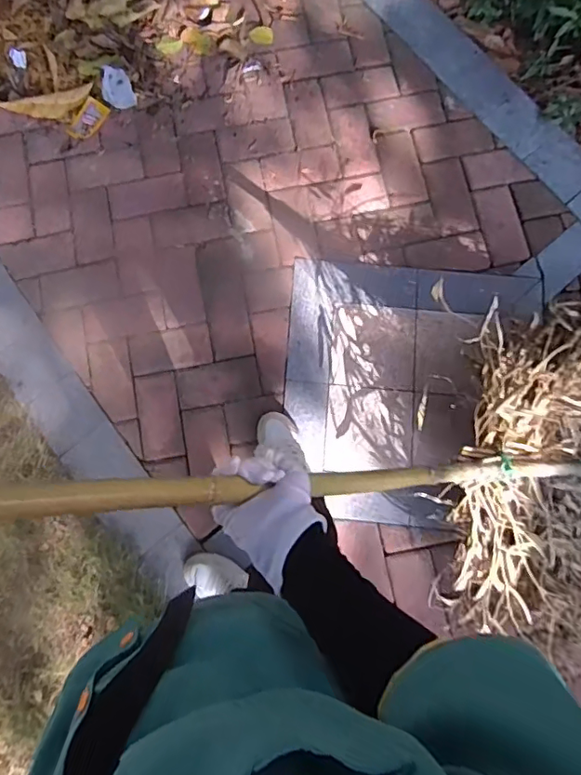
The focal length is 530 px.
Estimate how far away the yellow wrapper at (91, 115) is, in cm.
137.3
